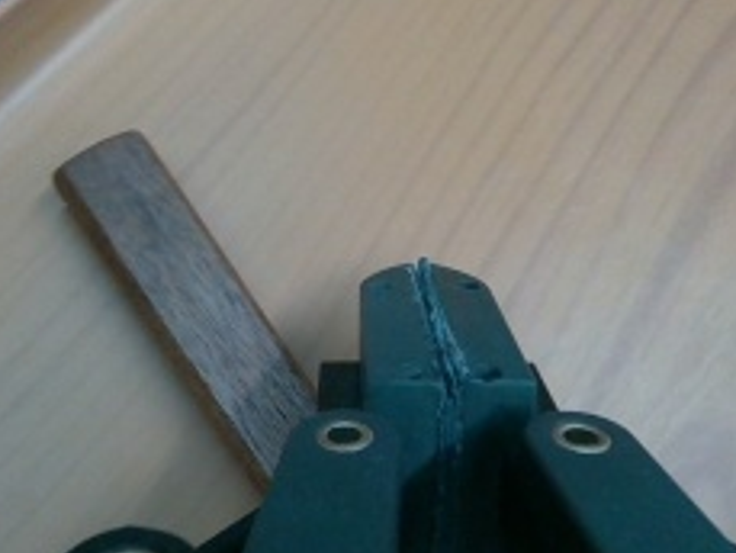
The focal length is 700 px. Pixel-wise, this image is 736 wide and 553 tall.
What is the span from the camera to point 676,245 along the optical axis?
137 mm

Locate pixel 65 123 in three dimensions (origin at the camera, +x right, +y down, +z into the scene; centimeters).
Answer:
(-5.3, -2.7, 12.1)

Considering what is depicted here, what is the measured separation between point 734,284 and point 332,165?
0.081 metres

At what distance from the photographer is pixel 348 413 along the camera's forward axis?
0.072 m

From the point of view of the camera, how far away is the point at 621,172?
14.2 cm

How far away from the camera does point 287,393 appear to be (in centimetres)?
9.7

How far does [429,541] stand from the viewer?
7.9cm

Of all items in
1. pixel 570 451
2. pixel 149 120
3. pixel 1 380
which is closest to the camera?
pixel 570 451

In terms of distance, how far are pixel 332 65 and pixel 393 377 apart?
8.2 centimetres

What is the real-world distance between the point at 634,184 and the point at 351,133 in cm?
5.8

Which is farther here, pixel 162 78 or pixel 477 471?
pixel 162 78

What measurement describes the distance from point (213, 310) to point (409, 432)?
0.142ft

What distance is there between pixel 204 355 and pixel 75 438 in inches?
0.87

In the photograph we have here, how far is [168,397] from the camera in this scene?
10.5 cm

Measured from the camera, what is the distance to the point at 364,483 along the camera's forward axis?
2.46 inches

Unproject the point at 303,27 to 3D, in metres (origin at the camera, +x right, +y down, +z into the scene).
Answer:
(-0.013, -0.051, 0.141)

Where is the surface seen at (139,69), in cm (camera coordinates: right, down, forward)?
(-4.3, -3.9, 12.9)

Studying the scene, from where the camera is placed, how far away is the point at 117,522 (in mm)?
97

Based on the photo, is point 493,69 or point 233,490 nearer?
point 233,490

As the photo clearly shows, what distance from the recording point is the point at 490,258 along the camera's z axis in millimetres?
127

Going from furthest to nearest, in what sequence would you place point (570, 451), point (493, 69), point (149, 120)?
point (493, 69) > point (149, 120) > point (570, 451)

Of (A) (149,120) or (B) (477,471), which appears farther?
(A) (149,120)
